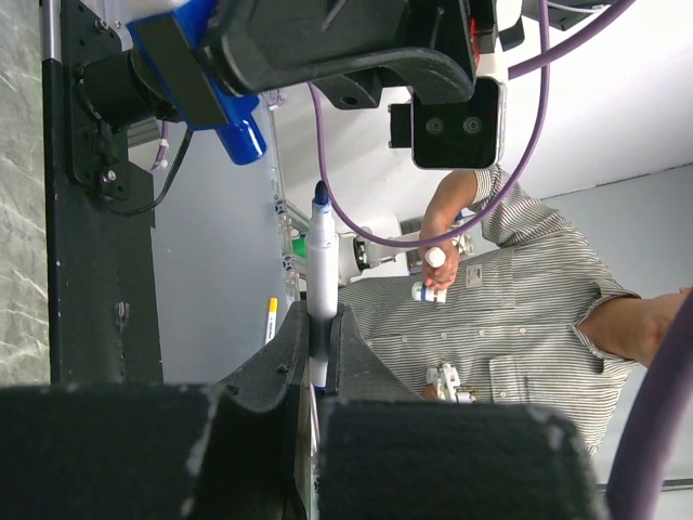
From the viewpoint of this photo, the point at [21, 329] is 12.1 inches away.
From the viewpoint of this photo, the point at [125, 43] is 19.2 inches away.
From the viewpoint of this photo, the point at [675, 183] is 91.4 inches away.
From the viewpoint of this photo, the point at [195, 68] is 2.9 inches away.
